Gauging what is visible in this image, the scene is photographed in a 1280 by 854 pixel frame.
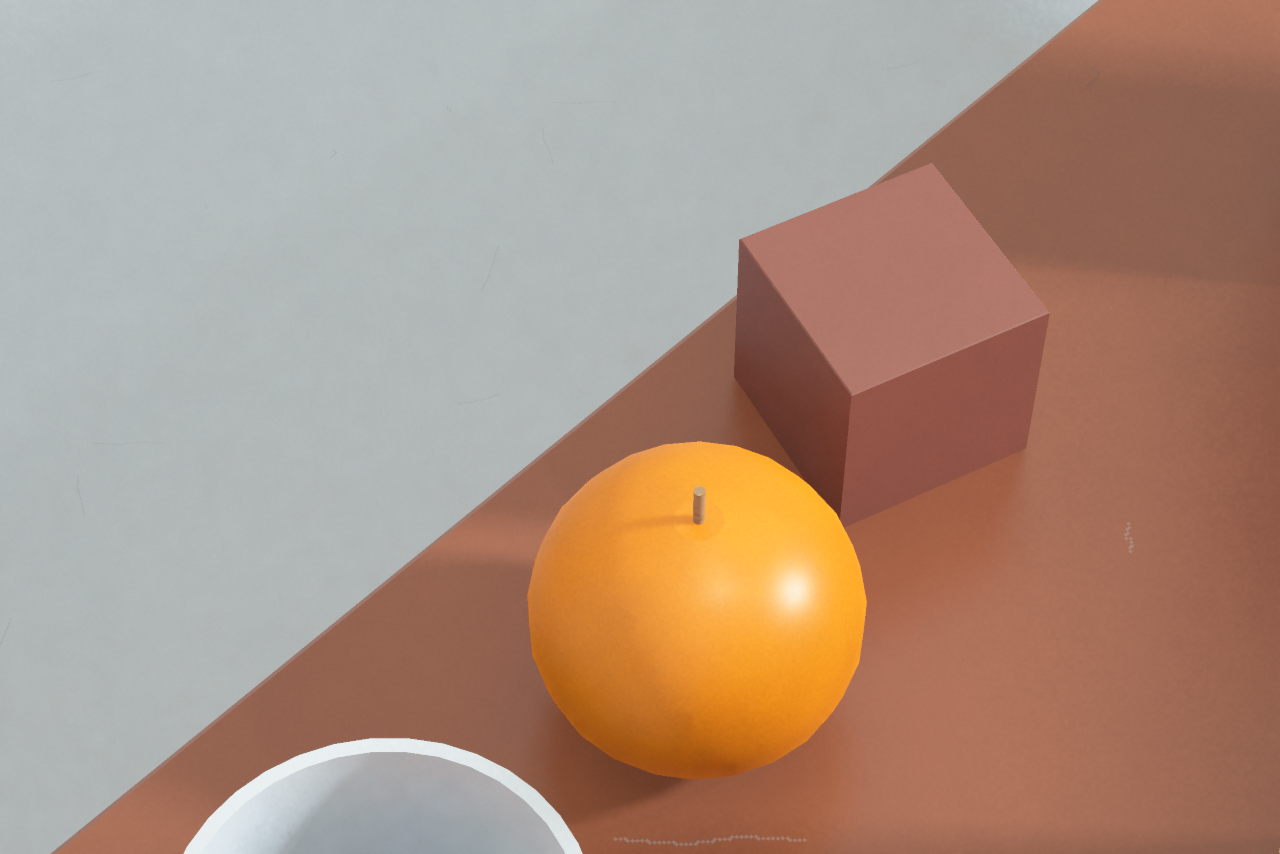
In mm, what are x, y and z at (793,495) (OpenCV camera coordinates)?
(32, 14, 606)

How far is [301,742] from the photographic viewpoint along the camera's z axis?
641 millimetres

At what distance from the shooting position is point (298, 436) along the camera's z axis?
159.7 cm

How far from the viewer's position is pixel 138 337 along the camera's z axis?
64.58 inches

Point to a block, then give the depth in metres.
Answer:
(887, 343), 0.644 metres

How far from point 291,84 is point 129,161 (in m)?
0.112

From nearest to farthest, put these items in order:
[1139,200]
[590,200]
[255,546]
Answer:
[1139,200], [255,546], [590,200]

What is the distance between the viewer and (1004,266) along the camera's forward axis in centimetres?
65.7

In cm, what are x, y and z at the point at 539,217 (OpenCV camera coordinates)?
(-5.9, -12.3, 169.5)

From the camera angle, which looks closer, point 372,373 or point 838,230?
point 838,230

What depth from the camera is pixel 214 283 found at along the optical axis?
1.665 meters

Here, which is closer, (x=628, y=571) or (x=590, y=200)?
(x=628, y=571)

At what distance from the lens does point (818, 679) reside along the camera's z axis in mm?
599

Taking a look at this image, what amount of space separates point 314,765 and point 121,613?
3.298 feet

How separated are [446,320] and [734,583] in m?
1.071

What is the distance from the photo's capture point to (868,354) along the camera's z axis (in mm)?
642

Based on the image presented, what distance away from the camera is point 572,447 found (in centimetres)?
69.1

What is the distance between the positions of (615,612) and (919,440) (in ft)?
0.349
